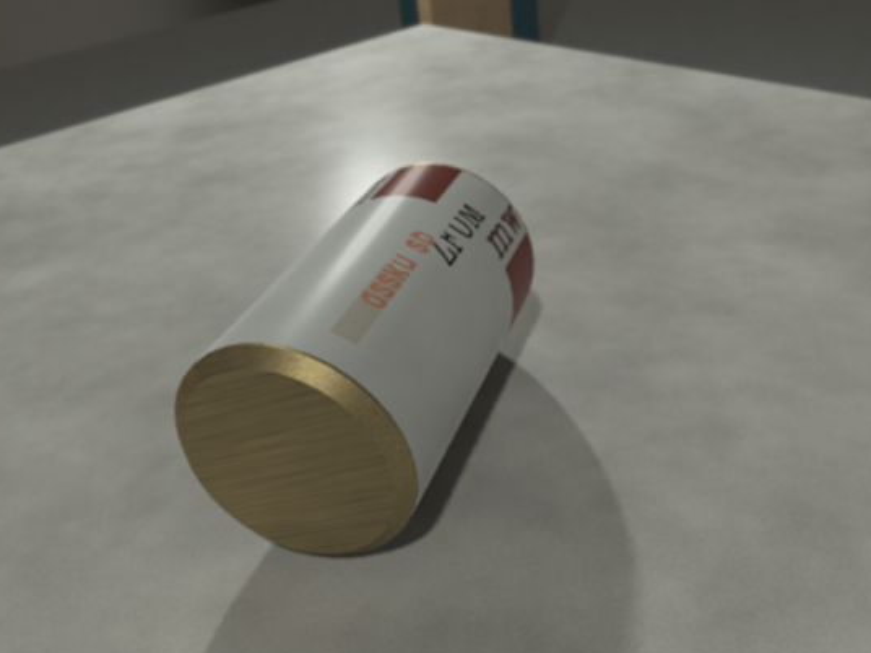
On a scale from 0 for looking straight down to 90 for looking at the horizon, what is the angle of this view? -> about 60 degrees
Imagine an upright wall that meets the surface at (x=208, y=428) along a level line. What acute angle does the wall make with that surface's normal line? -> about 90 degrees
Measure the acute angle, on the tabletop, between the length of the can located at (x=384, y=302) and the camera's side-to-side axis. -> about 70 degrees
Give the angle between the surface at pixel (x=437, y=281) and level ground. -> about 45 degrees
